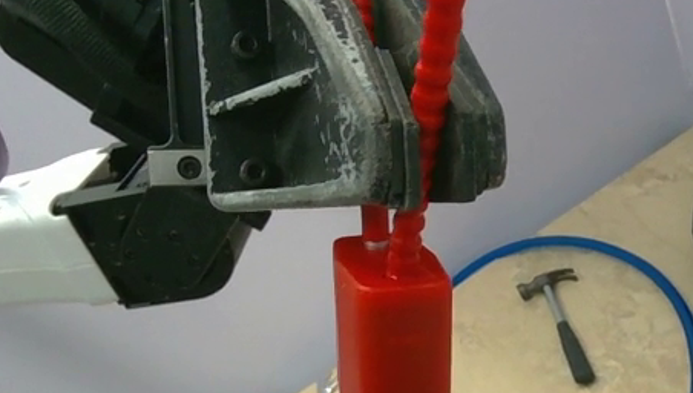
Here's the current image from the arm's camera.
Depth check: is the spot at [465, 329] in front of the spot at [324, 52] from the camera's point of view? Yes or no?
No.
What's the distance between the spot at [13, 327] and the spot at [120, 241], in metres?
Looks like 0.555 m.
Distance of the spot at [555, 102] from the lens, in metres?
It's 0.797 m away.
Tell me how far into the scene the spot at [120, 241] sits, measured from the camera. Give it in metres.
Around 0.284 m.
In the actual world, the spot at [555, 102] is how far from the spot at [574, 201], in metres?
Looks like 0.137 m.
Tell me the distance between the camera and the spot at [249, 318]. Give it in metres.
Around 0.810 m.
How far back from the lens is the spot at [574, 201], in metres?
About 0.848 m.
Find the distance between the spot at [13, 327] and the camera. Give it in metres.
Roughly 0.751 m.
